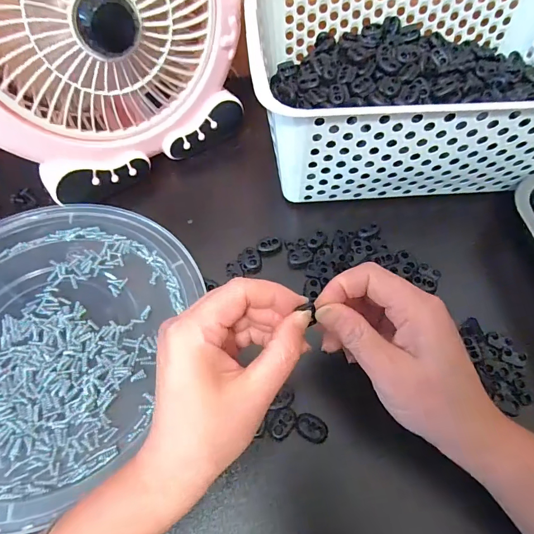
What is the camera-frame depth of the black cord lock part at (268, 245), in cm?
33.3
